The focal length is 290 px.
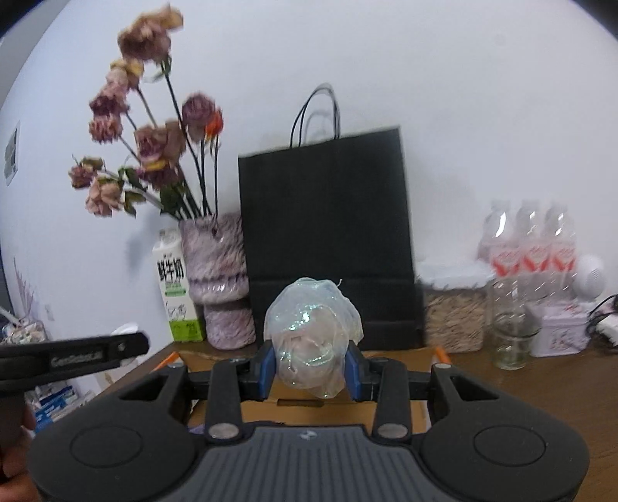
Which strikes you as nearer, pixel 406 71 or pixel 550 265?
pixel 550 265

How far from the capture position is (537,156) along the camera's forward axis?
0.348 m

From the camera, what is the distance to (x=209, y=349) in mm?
514

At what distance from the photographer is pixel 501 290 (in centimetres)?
34.6

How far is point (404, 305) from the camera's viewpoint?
15.02 inches

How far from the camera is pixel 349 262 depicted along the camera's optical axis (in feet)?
1.297

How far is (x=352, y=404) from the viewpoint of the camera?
1.051 feet

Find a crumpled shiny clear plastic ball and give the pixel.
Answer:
(314, 340)

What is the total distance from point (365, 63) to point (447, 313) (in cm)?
44.1

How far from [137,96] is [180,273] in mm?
516

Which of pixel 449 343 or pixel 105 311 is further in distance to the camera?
pixel 105 311

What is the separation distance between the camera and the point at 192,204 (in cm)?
43.2

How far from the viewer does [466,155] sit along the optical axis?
1.301ft

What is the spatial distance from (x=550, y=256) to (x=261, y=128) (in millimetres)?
563

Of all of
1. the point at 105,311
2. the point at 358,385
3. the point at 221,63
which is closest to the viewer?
the point at 358,385

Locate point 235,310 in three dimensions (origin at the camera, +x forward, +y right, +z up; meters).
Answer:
(0.494, -0.131, -0.055)

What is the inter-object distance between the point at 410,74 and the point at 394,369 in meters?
0.501

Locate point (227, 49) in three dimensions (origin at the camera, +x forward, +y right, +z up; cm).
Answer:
(45.0, -17.6, 49.1)
